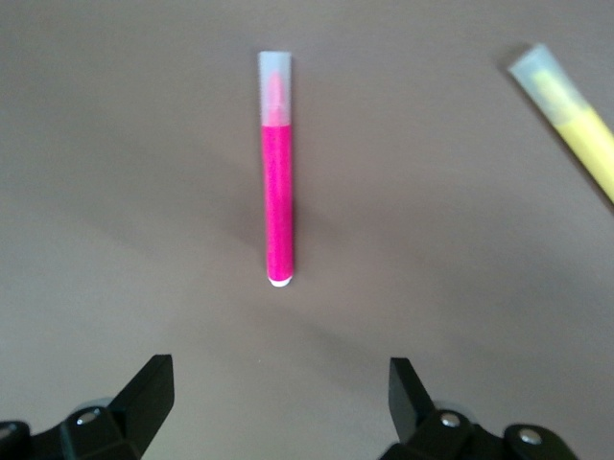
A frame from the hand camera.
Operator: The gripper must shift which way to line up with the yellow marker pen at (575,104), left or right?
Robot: right
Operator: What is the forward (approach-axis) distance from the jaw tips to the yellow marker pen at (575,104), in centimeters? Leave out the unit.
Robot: 1.6
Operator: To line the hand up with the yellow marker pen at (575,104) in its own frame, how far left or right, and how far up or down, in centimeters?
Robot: right by 13.2 and up by 11.6
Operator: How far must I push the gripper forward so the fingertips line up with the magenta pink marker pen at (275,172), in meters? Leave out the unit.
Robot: 0.048
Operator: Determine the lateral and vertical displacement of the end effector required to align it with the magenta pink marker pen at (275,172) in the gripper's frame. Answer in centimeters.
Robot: left by 0.7 and up by 8.6
